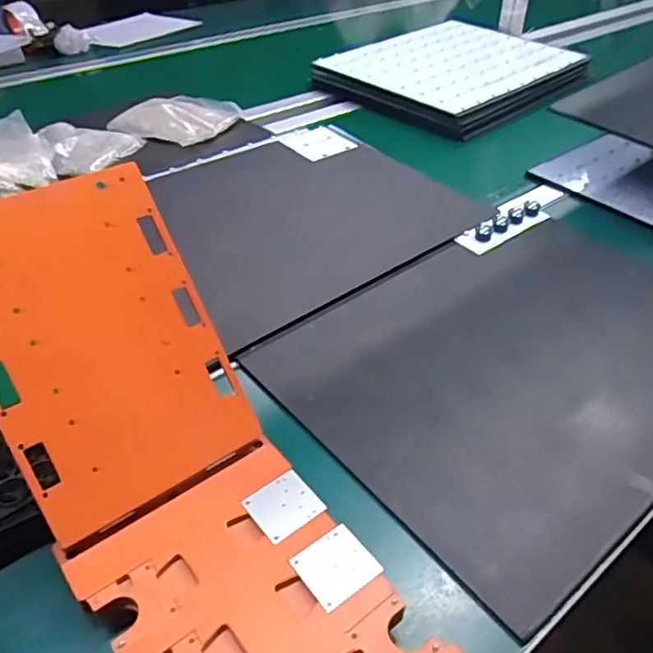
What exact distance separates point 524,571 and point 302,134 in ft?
2.523

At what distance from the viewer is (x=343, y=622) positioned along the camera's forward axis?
379mm

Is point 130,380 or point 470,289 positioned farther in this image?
point 470,289

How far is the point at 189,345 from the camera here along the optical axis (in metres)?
0.456

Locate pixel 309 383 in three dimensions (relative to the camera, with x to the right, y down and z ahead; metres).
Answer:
(-0.016, 0.055, 0.573)

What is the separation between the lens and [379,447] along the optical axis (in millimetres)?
523

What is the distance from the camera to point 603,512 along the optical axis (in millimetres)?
475

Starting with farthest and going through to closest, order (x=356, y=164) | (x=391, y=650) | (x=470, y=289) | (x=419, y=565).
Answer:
(x=356, y=164) > (x=470, y=289) > (x=419, y=565) > (x=391, y=650)

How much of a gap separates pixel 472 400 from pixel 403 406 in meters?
0.069

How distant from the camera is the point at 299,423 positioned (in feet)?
1.774

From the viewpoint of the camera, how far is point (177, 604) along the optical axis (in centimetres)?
38.6

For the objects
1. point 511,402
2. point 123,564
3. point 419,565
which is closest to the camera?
point 123,564

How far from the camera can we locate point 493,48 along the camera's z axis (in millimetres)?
1281

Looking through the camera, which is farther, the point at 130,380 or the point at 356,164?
the point at 356,164

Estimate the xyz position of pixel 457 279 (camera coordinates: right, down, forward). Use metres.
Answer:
(0.151, -0.055, 0.694)

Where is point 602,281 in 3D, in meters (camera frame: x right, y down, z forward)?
(0.322, -0.052, 0.701)

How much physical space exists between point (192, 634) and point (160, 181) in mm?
657

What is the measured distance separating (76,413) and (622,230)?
2.322ft

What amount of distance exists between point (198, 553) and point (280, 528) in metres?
0.058

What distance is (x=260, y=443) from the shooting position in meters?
0.481

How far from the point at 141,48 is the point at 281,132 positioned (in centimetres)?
63.8

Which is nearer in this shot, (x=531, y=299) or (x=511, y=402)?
(x=511, y=402)

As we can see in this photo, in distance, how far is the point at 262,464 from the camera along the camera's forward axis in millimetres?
468
